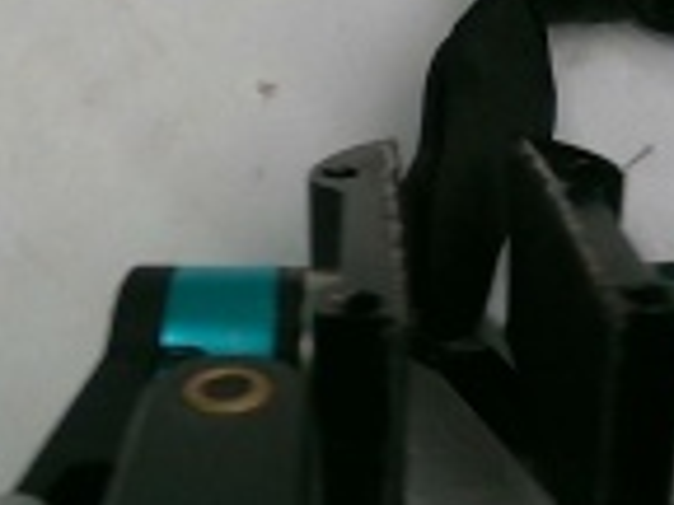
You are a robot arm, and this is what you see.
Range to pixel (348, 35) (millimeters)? 127 millimeters
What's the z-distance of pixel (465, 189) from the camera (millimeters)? 99 millimeters
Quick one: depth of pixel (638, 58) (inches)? 5 inches
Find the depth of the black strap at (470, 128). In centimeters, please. 10 centimeters
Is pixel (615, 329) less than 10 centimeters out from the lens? yes
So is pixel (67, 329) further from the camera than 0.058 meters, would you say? yes
